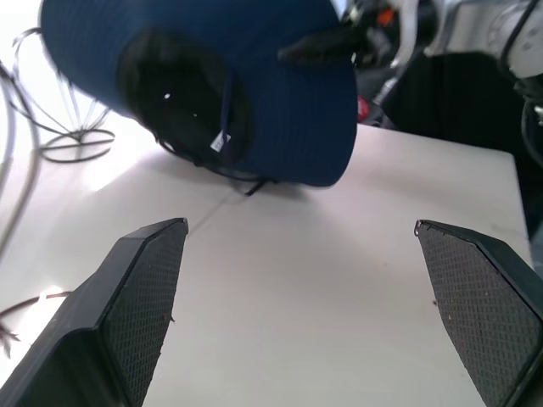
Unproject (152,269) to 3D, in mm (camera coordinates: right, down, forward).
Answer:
(-27, 14, 76)

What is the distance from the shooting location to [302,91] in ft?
1.064

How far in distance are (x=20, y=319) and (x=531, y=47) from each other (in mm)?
538

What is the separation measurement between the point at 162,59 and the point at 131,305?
31.1cm

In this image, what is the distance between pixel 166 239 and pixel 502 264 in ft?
0.247

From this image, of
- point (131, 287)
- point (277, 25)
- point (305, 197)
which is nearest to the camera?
point (131, 287)

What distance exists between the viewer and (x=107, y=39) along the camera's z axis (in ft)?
1.075

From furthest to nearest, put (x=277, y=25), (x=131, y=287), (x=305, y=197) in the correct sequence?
(x=305, y=197)
(x=277, y=25)
(x=131, y=287)

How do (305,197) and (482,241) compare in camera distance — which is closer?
(482,241)

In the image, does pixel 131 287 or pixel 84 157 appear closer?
pixel 131 287

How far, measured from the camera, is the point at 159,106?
0.365 m

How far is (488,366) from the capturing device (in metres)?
0.071

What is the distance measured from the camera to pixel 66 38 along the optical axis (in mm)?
343

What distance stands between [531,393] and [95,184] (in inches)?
21.87

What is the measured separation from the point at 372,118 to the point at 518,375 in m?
0.819

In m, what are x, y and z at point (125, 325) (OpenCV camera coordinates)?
(-0.028, 0.023, 0.064)

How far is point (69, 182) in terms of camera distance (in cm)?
51.4

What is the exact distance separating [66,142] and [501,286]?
71.4 centimetres

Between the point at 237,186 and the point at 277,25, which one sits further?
the point at 237,186

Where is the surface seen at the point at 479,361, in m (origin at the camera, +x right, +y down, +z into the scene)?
(0.047, 0.035, 0.075)

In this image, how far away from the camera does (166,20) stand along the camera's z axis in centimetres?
29.6

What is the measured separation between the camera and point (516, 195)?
19.39 inches

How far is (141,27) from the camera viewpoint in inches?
12.10
